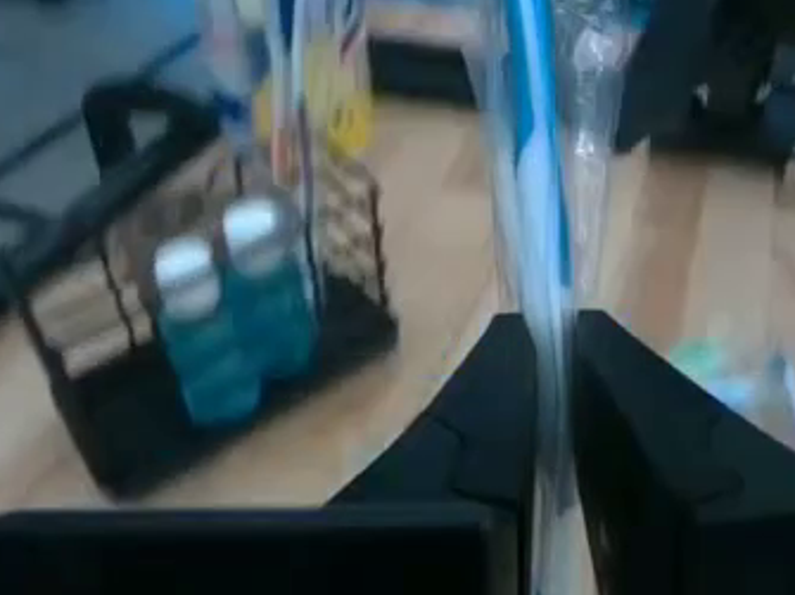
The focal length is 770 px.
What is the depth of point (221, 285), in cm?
32.1
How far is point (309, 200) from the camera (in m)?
0.345
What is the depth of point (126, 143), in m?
0.581
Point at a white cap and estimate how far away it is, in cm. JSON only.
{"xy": [181, 264], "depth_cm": 31.1}
